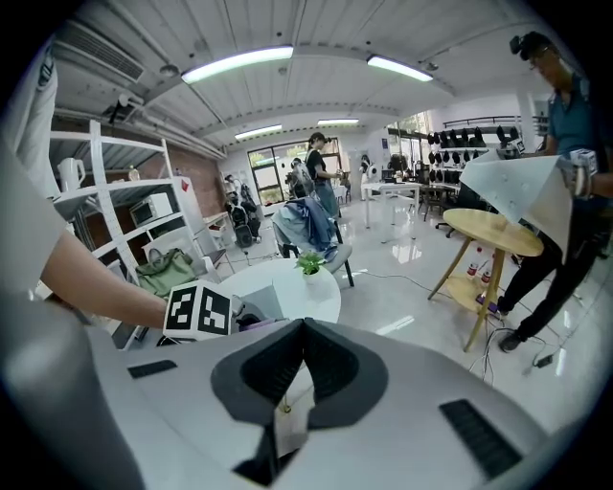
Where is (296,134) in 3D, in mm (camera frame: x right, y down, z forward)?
(-306, -3651, 3910)

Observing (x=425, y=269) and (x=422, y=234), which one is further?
(x=422, y=234)

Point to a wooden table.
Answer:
(493, 233)

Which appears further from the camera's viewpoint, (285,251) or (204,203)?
(204,203)

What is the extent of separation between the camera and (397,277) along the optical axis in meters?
1.293

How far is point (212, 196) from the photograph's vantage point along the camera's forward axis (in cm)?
351.2

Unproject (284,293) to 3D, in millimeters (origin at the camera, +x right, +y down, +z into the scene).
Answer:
(-65, 136, 430)

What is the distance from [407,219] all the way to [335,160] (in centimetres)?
337.6

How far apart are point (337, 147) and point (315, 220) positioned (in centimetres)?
478.8

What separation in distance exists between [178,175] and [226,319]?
8.007 ft

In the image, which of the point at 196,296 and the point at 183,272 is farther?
the point at 183,272

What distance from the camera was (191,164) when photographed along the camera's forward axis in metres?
2.602

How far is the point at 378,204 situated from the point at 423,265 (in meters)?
3.062

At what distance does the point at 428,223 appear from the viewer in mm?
2197

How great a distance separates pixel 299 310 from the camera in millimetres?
359

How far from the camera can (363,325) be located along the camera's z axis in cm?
94.7

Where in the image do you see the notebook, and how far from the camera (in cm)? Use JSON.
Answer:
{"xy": [262, 302], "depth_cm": 39.7}

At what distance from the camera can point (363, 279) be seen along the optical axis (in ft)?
4.492

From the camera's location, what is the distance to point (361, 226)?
265.7 cm
